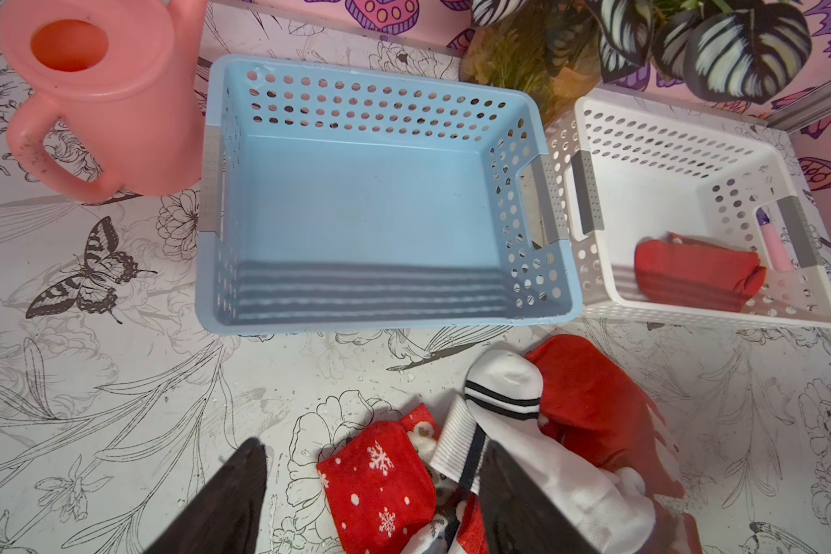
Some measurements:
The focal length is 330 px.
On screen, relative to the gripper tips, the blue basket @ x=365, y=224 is higher.
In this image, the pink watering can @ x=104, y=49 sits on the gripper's left.
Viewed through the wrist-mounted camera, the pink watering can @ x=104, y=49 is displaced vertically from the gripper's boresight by 11.0 centimeters up.
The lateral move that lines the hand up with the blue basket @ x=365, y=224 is 0.9 centimeters to the left.
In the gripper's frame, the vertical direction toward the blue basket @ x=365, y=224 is down.
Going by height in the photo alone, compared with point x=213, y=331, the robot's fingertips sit lower.
